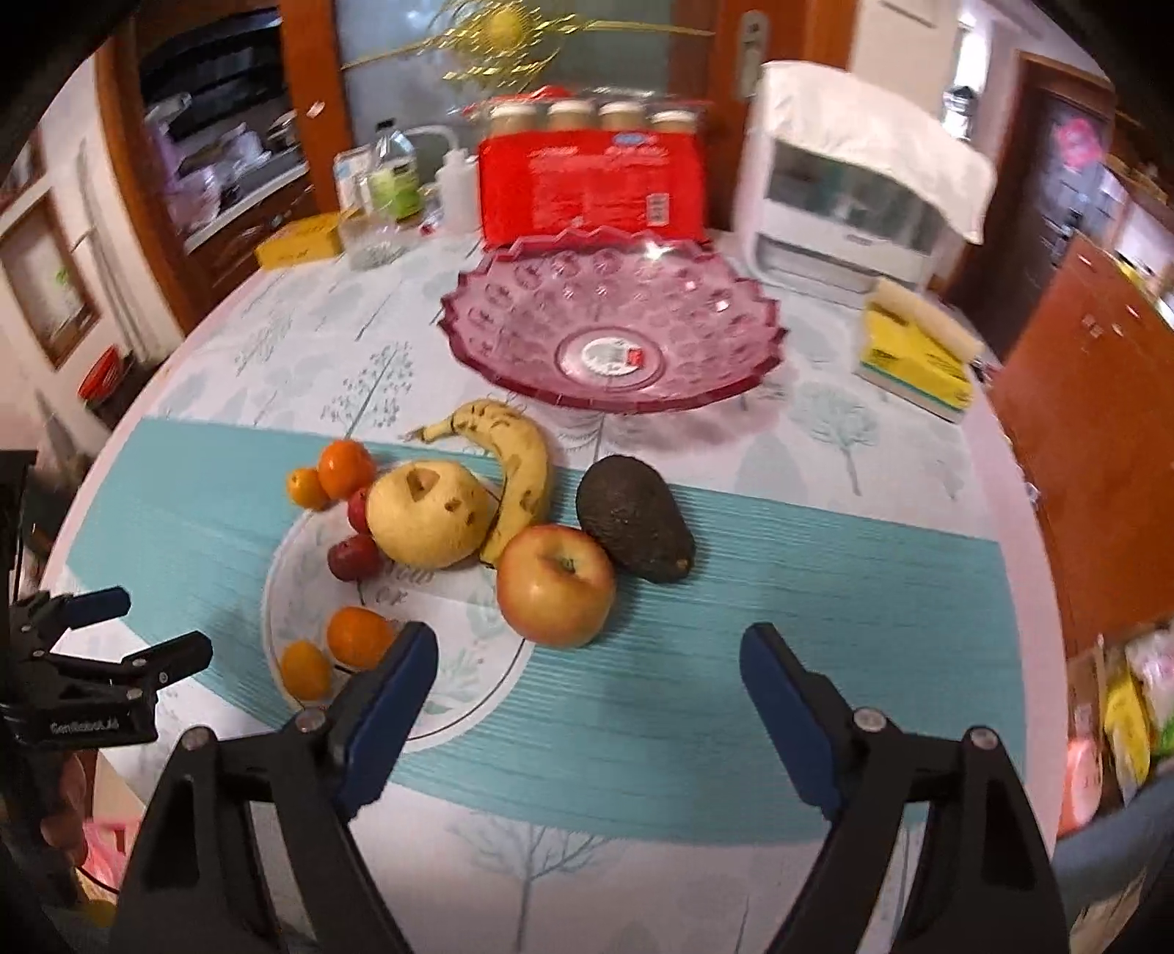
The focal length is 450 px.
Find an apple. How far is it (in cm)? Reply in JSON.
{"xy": [556, 585], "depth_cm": 21.0}
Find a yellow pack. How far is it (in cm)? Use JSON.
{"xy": [918, 353], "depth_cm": 34.0}
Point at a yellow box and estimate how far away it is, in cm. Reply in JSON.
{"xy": [304, 239], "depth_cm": 51.4}
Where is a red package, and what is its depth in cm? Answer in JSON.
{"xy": [588, 188], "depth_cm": 43.9}
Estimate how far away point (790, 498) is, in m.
0.31
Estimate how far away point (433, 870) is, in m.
0.17
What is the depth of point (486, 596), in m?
0.27
